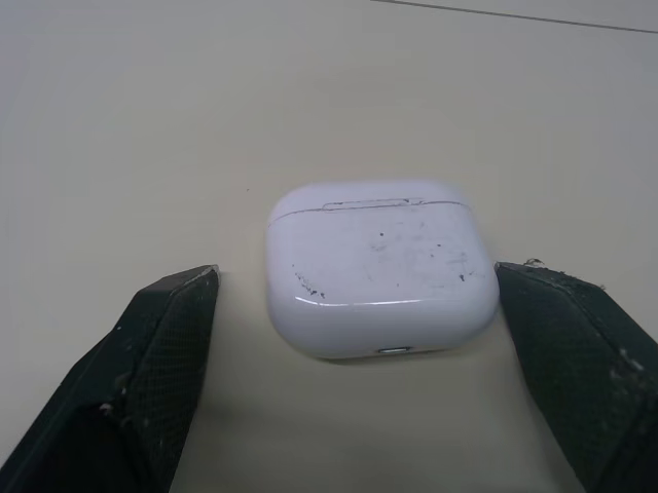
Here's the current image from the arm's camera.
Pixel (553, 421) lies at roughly 2.9 inches from the camera.
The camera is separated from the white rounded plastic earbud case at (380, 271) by 3.4 inches.
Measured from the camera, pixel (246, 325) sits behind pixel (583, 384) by 1.3 inches.
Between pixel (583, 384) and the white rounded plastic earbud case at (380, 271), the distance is 1.6 inches.
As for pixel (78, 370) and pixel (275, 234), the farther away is pixel (275, 234).
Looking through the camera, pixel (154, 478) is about 2.5 inches away.
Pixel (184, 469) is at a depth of 3.1 inches.
